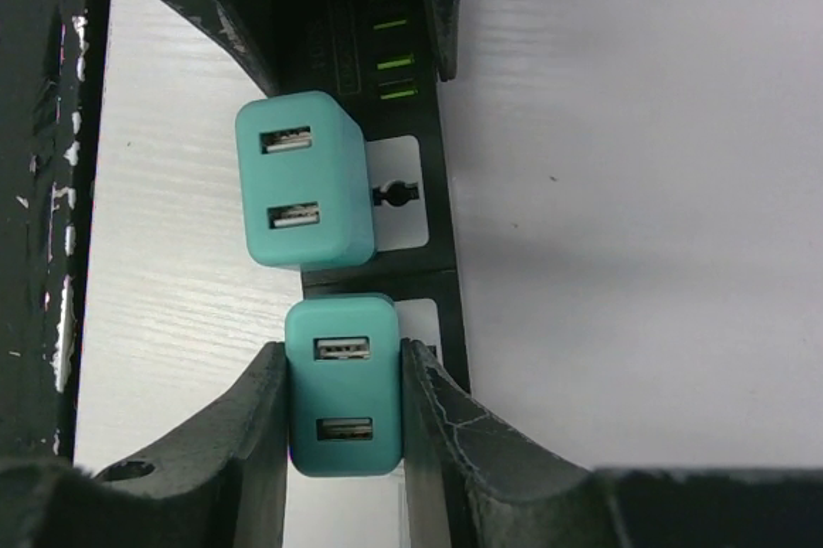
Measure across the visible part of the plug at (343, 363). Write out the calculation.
Actual size ≈ 3.9 cm
Opposite edges: (341, 296), (347, 475)
Apparent size = √((347 - 341)² + (475 - 296)²) = 179 px
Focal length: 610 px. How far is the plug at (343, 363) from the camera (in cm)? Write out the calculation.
Depth = focal length × actual size / apparent size = 610 × 3.9 / 179 = 13.3 cm
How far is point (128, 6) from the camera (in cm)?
23.2
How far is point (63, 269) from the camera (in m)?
0.243
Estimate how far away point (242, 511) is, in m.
0.076
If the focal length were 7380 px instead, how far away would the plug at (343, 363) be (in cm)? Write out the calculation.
Depth = focal length × actual size / apparent size = 7380 × 3.9 / 179 = 160.8 cm
